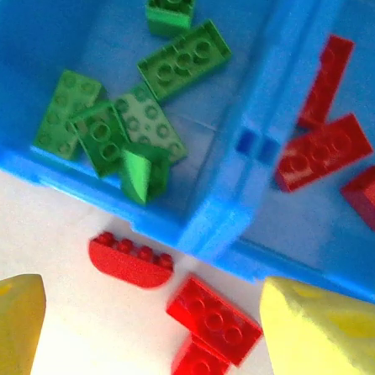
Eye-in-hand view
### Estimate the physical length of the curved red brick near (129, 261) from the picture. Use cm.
About 6.2 cm.

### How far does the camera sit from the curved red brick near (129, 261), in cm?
About 23.0 cm.

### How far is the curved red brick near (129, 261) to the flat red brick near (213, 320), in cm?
About 7.4 cm.

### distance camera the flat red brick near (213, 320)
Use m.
About 0.234 m.

